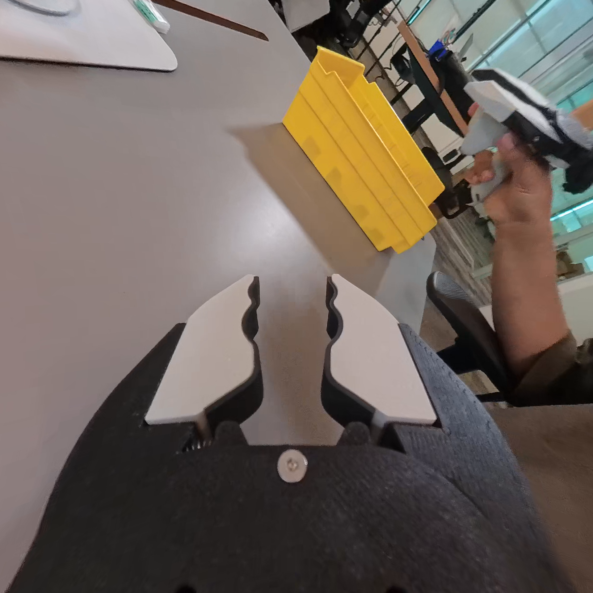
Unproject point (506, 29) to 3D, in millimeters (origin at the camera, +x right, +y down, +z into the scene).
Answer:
(3531, -4479, 4174)

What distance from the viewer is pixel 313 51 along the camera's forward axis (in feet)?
9.405

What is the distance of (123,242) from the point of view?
0.591ft

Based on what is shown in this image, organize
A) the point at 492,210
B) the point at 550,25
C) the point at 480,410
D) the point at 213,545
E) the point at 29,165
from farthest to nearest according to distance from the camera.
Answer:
the point at 550,25
the point at 492,210
the point at 29,165
the point at 480,410
the point at 213,545

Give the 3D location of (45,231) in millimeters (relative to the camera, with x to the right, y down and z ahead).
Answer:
(-155, -40, 154)

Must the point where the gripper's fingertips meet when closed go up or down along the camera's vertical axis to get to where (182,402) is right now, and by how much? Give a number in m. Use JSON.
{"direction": "down", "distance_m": 0.038}

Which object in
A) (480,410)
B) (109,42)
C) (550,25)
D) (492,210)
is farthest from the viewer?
(550,25)

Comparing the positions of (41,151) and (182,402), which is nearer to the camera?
(182,402)

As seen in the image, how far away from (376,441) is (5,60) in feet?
1.073

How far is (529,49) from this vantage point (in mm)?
4175

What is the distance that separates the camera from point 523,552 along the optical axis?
43 mm

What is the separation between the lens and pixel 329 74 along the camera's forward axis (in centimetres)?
32.5

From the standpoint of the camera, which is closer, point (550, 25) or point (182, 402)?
point (182, 402)

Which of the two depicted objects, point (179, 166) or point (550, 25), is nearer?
point (179, 166)

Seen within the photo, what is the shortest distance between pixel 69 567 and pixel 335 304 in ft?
0.298

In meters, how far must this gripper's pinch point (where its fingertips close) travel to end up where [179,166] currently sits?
0.184

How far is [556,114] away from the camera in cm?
27.2

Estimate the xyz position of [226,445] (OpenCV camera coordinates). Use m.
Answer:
(-0.015, 0.032, 0.053)

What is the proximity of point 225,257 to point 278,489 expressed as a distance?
20.7cm

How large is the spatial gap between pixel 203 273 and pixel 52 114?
0.506 ft

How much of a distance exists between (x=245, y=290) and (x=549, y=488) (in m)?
0.336

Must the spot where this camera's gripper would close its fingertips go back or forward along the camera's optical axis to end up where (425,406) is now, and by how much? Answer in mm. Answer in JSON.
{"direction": "back", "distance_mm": 79}

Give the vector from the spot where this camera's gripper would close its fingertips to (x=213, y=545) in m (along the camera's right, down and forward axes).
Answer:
(-0.012, 0.050, -0.104)

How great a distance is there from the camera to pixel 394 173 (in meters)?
0.350

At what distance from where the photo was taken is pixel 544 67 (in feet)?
13.696

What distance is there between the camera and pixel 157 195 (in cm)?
21.2

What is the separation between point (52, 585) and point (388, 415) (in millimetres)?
66
